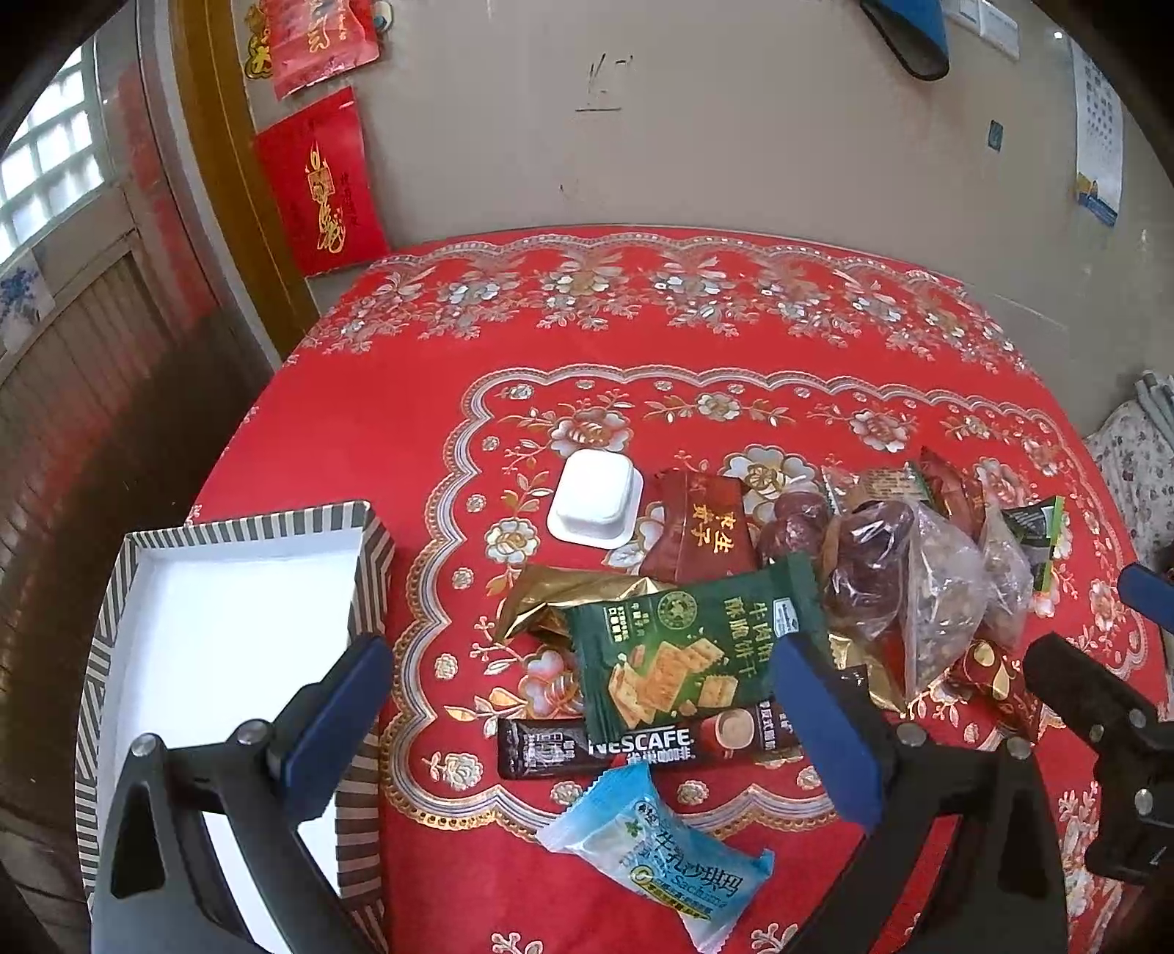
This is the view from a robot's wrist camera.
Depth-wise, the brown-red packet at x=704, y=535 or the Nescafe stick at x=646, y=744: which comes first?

The Nescafe stick

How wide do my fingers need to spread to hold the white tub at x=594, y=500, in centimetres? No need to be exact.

Around 4 cm

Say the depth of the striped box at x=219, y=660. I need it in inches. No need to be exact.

Around 7 in

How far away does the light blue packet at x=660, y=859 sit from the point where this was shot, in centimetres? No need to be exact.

Around 11 cm

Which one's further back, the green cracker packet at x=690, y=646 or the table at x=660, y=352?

The table

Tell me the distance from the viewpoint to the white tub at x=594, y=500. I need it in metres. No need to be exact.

Around 0.21 m

